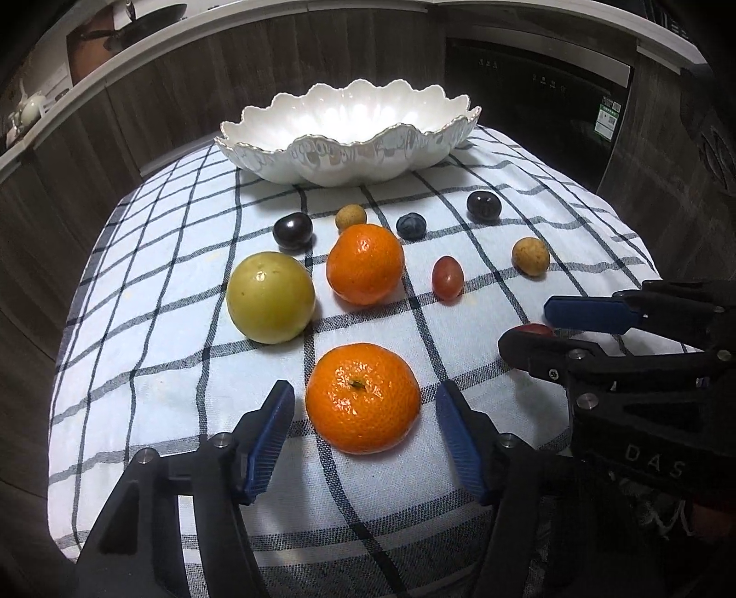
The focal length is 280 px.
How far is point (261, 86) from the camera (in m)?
0.555
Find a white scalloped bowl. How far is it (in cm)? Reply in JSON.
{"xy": [345, 158], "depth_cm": 18.4}
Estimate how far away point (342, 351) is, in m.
0.111
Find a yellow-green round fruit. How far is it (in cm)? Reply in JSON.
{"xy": [271, 297], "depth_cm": 12.6}
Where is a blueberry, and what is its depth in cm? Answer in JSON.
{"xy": [410, 226], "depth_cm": 18.9}
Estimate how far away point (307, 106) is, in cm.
32.3
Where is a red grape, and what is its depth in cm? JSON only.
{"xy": [447, 277], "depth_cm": 15.3}
